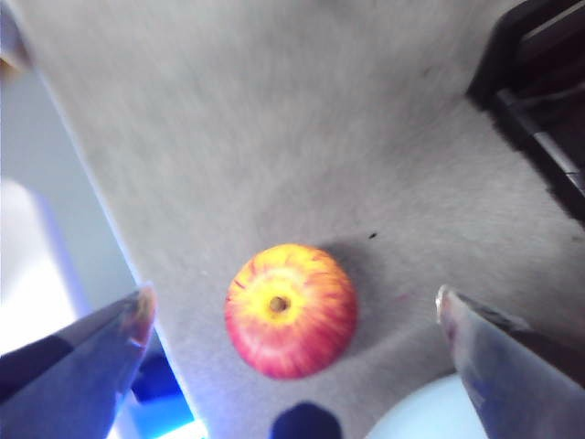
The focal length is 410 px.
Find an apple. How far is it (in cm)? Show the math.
Location: (291, 309)
Edges: (261, 252), (320, 370)
Apparent size = √((320 − 261)² + (370 − 252)²) = 132 px
Physical size ≈ 6.5 cm
Distance from the camera = focal length × physical size / apparent size = 410 × 6.5 / 132 = 20.2 cm
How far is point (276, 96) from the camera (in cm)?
30.4
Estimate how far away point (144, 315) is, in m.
0.119
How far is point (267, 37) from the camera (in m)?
0.320
